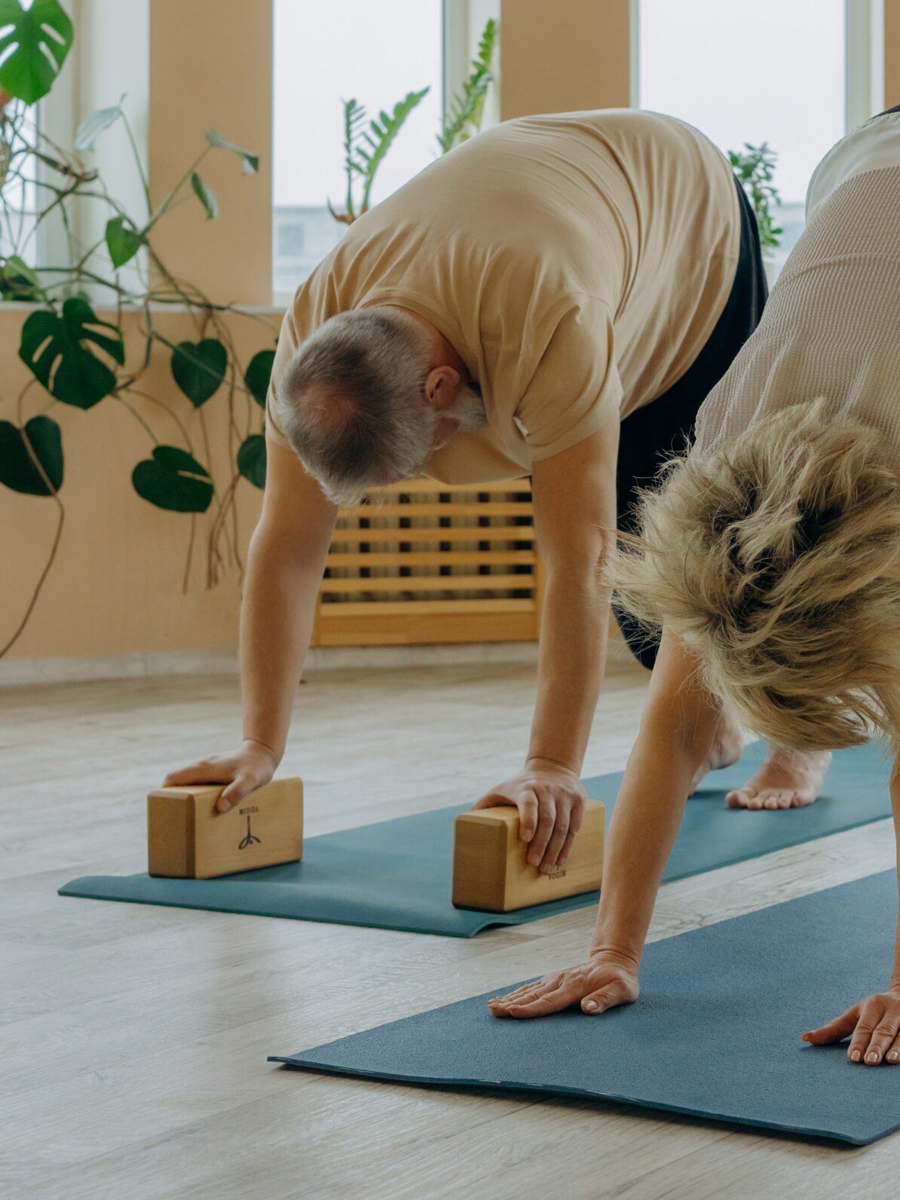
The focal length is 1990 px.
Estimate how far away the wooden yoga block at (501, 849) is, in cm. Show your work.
Edges: (452, 864), (603, 852)
Actual size ~ 18.4 cm
Size in the image = sqrt((603 - 452)**2 + (864 - 852)**2) = 151 px
Depth = focal length * actual size / size in the image = 1990 * 18.4 / 151 = 242.5 cm
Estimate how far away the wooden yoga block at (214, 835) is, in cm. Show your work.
Edges: (147, 836), (302, 824)
Actual size ~ 20.4 cm
Size in the image = sqrt((302 - 147)**2 + (836 - 824)**2) = 155 px
Depth = focal length * actual size / size in the image = 1990 * 20.4 / 155 = 261.9 cm
